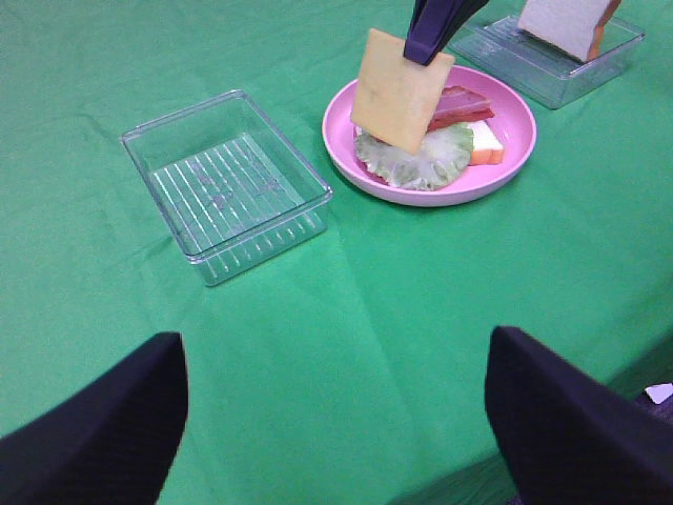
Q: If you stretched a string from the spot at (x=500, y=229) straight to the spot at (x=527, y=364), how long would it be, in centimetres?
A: around 38.3 cm
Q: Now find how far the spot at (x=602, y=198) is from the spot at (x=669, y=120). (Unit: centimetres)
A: around 15.0 cm
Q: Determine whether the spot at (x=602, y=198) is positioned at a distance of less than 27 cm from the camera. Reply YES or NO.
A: NO
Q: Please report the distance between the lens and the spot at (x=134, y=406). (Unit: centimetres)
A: around 9.2 cm
